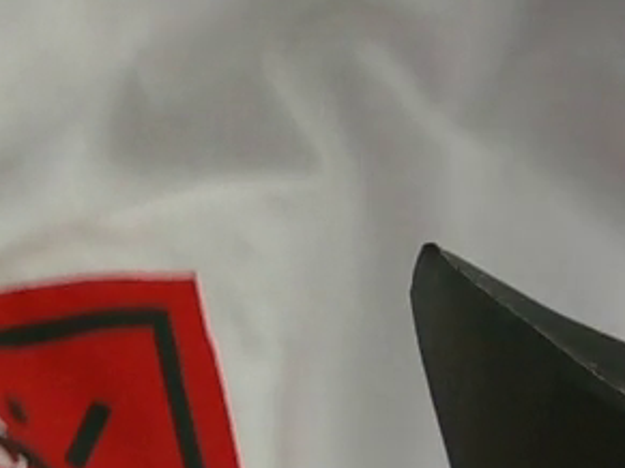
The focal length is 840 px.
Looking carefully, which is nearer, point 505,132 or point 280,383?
point 505,132

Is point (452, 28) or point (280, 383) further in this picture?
point (280, 383)

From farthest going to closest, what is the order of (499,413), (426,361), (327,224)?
1. (327,224)
2. (426,361)
3. (499,413)

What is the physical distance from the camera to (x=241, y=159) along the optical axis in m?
0.19

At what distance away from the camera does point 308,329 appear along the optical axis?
0.20 m

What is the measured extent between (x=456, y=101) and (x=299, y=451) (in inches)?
3.81

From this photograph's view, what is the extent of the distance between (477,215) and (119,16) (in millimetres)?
92

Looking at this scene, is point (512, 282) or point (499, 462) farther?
point (512, 282)

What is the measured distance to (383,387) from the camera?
0.20 m

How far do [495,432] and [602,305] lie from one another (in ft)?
0.25

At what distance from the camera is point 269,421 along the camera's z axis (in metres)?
0.22

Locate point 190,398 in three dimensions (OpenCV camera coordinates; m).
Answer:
(-0.032, 0.042, 0.221)

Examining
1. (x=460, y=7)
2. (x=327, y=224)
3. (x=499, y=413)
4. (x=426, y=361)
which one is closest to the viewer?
(x=499, y=413)

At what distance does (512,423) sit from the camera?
0.11 meters

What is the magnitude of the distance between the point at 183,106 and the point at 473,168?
0.217ft

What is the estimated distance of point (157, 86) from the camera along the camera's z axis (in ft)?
0.63

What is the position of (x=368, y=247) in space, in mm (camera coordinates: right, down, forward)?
(12, 3, 194)

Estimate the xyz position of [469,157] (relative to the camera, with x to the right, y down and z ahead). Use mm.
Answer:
(32, -16, 181)

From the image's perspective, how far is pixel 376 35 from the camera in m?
0.18

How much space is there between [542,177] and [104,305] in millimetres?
112

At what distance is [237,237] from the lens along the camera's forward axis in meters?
0.20

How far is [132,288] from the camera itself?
0.702 ft

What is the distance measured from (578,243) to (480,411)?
0.07 m
